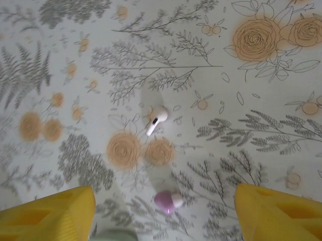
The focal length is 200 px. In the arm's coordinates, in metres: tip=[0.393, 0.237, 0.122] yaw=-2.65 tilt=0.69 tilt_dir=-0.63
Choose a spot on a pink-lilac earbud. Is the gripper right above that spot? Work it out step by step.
Pink-lilac earbud: at (168, 201)
Going straight down, the gripper lands at: (199, 174)
Gap right in the picture ≈ -0.028 m
Gap up in the picture ≈ -0.023 m
Picture right, in the arm's axes = (cos(yaw), sin(yaw)) = (cos(-2.65), sin(-2.65)) = (-0.882, -0.472)
Picture up, in the arm's axes = (-sin(yaw), cos(yaw)) = (0.472, -0.882)
Move = gap right * picture right + gap up * picture up = -0.028 * (-0.882, -0.472) + (-0.023) * (0.472, -0.882) = (0.014, 0.034) m
Goal = tip + move = (0.393, 0.237) + (0.014, 0.034) = (0.407, 0.271) m
Length of the move = sqrt(0.014^2 + 0.034^2) = 0.037 m
Lined up (within 0.02 m)? 0.037 >= 0.02, so no
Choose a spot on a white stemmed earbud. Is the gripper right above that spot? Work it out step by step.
White stemmed earbud: at (157, 118)
Going straight down, the gripper lands at: (199, 174)
Gap right in the picture ≈ -0.036 m
Gap up in the picture ≈ 0.054 m
Picture right, in the arm's axes = (cos(yaw), sin(yaw)) = (cos(-2.65), sin(-2.65)) = (-0.882, -0.472)
Picture up, in the arm's axes = (-sin(yaw), cos(yaw)) = (0.472, -0.882)
Move = gap right * picture right + gap up * picture up = -0.036 * (-0.882, -0.472) + 0.054 * (0.472, -0.882) = (0.057, -0.031) m
Goal = tip + move = (0.393, 0.237) + (0.057, -0.031) = (0.450, 0.206) m
Length of the move = sqrt(0.057^2 + (-0.031)^2) = 0.065 m
Lined up (within 0.02 m)? 0.065 >= 0.02, so no
